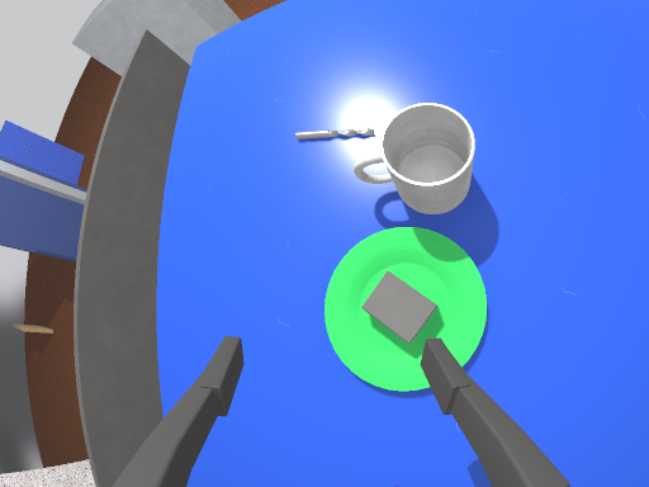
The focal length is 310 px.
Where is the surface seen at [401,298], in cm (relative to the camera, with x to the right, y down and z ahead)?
(7.6, 5.4, 29.1)

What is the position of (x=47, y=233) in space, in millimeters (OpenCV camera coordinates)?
(-1834, -63, 1434)

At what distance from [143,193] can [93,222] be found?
0.139 meters

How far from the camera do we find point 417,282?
0.314 m

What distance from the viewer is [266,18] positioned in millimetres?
531

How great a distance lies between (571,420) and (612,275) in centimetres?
16.5

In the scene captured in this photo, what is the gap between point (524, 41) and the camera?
1.025 feet

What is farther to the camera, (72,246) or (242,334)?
(72,246)

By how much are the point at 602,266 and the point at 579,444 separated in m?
0.202

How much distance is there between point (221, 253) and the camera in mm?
430

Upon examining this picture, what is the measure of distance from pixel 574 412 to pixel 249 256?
453mm

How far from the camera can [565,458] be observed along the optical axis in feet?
0.666

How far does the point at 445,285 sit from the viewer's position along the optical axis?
0.302m

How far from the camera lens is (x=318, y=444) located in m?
0.318

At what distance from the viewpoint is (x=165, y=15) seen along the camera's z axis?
105.1 centimetres

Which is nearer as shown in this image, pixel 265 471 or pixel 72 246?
pixel 265 471

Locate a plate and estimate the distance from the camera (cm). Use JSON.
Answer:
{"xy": [424, 272], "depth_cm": 31.4}

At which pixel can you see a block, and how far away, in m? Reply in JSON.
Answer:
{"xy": [399, 307], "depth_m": 0.290}

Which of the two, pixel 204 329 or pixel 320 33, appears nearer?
pixel 204 329

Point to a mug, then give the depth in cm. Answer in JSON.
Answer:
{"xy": [425, 157], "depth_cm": 33.8}
